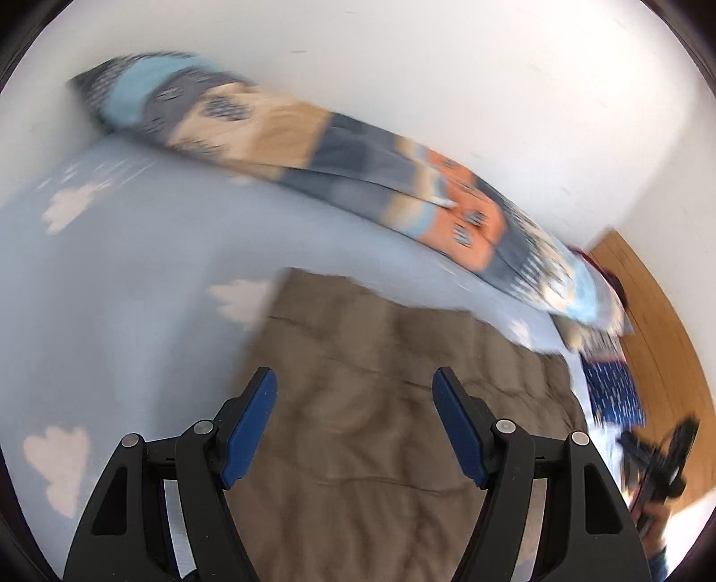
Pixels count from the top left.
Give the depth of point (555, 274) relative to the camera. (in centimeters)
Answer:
59.7 centimeters, roughly.
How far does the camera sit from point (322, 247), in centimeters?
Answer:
I'd say 45.0 centimeters.
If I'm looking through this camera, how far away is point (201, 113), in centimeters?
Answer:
Roughly 37.5 centimeters from the viewpoint.
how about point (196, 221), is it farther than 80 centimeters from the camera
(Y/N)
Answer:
N.
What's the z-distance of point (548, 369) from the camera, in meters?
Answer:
The camera is 0.344 meters from point (548, 369).
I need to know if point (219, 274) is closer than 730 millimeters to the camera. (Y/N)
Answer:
Y.
